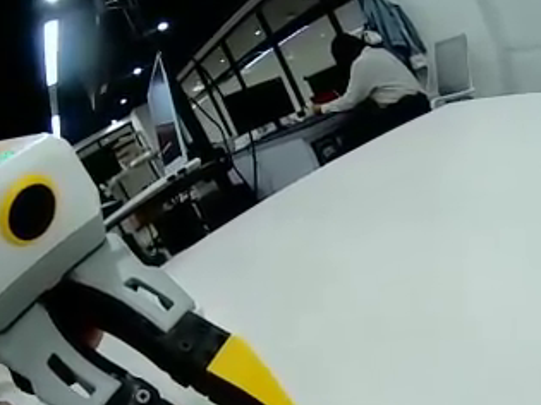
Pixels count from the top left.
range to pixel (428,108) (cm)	172.2
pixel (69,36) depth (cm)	263.0
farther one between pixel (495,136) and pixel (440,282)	pixel (495,136)
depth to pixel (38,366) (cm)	11.1
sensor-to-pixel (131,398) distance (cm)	11.0
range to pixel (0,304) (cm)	10.9
